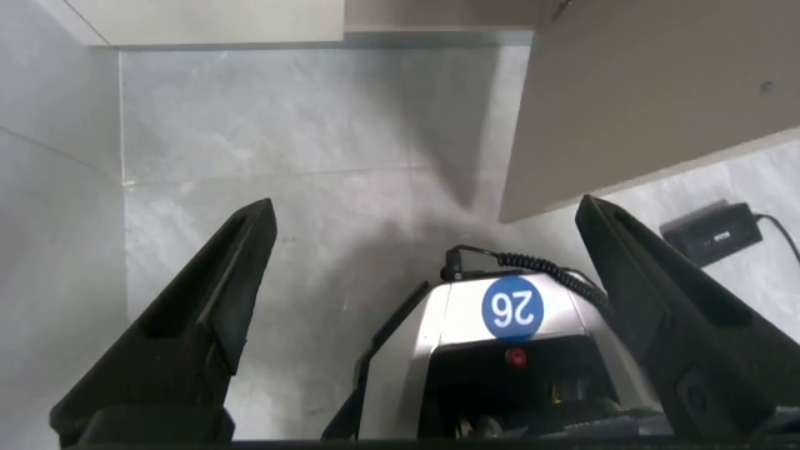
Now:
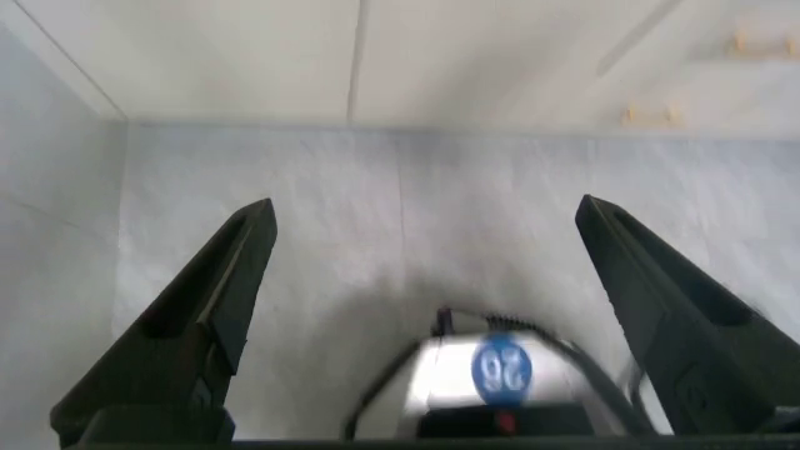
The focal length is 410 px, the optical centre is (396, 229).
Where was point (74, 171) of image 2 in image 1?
[63, 103]
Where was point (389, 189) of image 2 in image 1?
[392, 111]
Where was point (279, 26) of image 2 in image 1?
out of view
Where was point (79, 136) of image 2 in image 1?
[62, 65]
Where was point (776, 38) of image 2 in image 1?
out of view
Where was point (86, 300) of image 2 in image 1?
[97, 236]
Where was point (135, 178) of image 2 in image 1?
[130, 112]
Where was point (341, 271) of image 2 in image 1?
[348, 198]
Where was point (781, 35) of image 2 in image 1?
out of view
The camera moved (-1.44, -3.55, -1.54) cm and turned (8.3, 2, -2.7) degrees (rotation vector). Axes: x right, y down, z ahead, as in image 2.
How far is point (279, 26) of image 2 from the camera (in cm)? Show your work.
Same point in image 1: out of view, so can't triangulate
Estimated depth ≈ 55.6 cm
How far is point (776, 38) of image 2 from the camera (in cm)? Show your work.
Same point in image 1: out of view, so can't triangulate
Estimated depth ≈ 63.4 cm
